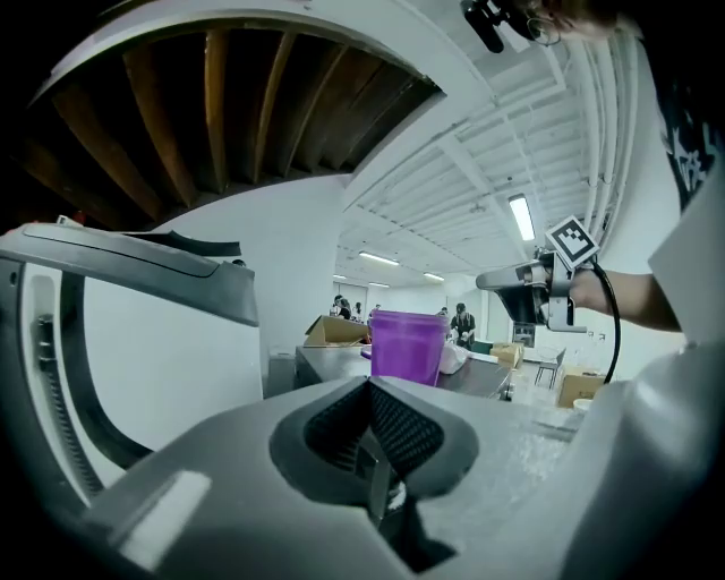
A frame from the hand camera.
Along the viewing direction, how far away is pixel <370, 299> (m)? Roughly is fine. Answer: Its depth is about 5.11 m.
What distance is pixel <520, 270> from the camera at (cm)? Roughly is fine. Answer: 19 cm, roughly.
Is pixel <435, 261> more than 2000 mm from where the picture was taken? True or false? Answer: True
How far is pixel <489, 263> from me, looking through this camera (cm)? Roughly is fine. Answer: Roughly 397 cm.
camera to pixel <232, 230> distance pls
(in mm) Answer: Maybe 1122 mm.
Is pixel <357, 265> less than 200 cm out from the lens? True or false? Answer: False
